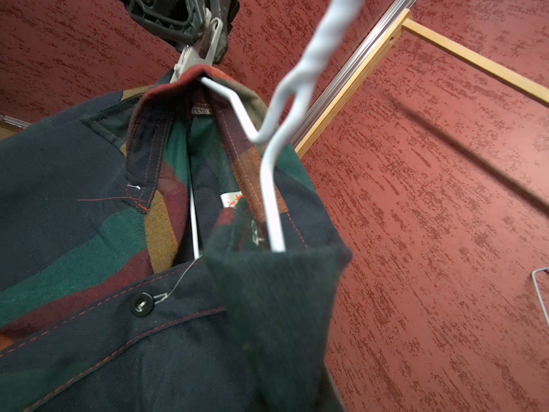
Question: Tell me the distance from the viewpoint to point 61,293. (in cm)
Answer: 13.2 centimeters.

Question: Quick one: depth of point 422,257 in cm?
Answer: 47.3 centimeters.

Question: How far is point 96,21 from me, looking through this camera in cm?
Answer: 46.4 centimeters.

